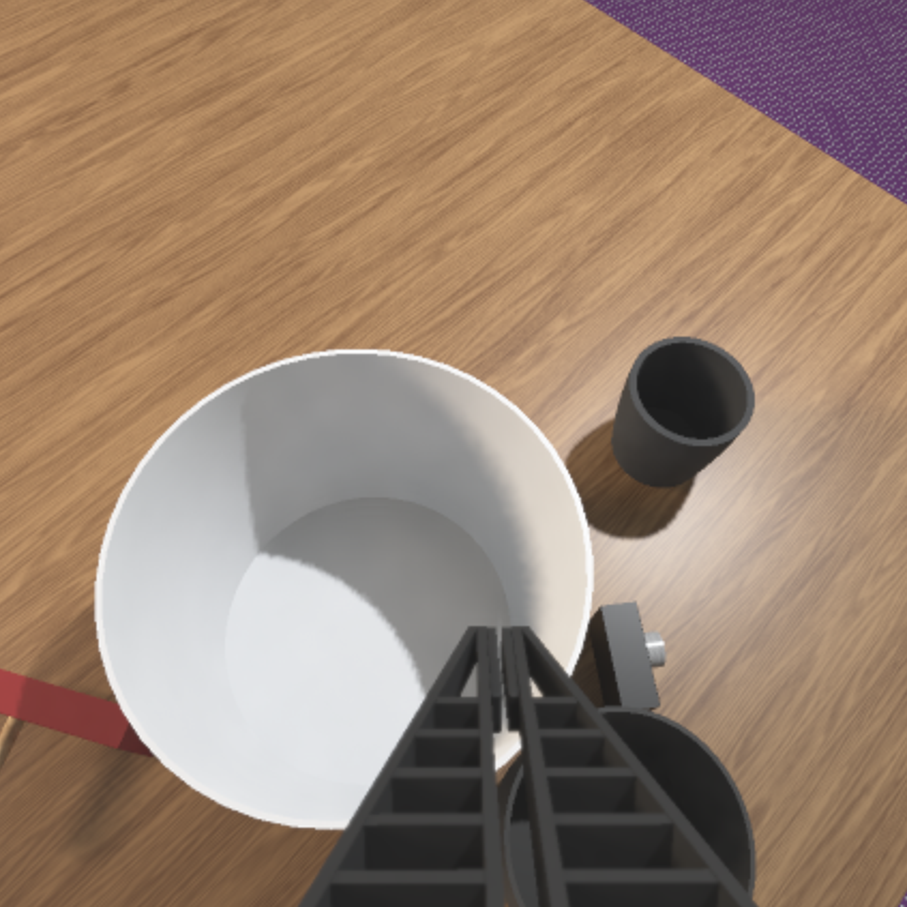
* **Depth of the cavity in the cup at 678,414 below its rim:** 0.078 metres
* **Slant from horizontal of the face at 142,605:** 85°
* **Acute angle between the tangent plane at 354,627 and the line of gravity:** 90°
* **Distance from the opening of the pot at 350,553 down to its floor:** 0.152 metres
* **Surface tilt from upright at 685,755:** 0°
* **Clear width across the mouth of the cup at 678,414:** 0.073 metres
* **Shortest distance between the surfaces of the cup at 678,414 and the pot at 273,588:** 0.095 metres
